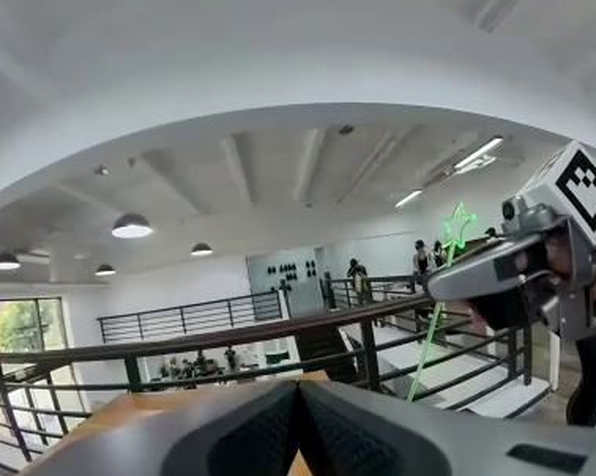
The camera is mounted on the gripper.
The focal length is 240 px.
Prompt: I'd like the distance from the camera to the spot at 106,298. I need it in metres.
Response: 6.03 m.

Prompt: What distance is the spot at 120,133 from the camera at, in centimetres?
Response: 116 cm.

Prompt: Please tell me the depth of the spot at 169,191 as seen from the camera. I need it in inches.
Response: 188 in.

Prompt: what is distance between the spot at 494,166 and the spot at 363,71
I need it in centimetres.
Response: 543 cm.

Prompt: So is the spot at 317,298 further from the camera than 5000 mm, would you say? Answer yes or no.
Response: Yes.

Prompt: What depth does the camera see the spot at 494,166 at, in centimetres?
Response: 467 cm.

